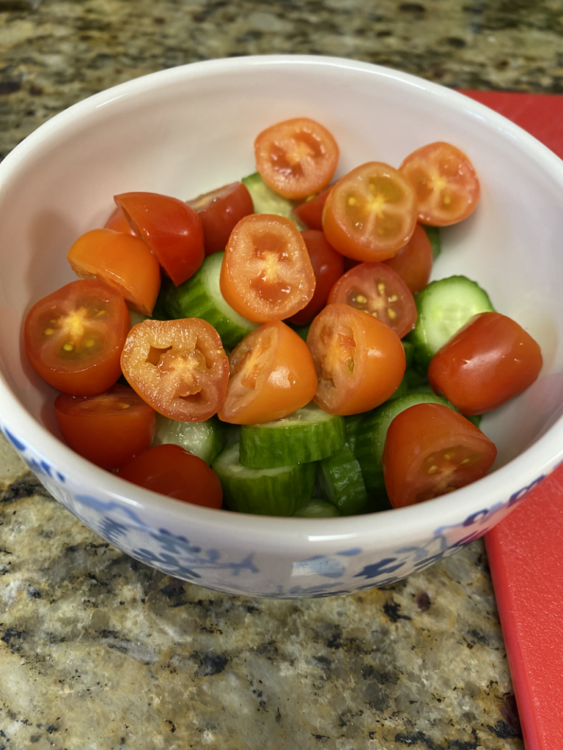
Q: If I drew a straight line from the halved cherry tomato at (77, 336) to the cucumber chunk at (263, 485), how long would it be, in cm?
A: About 6.2 cm
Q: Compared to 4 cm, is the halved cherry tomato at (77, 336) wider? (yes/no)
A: No
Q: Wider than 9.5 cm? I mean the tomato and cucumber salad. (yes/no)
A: Yes
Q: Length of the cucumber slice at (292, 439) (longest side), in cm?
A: About 2.7 cm
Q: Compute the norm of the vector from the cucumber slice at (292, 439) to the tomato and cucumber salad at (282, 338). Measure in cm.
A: About 2.5 cm
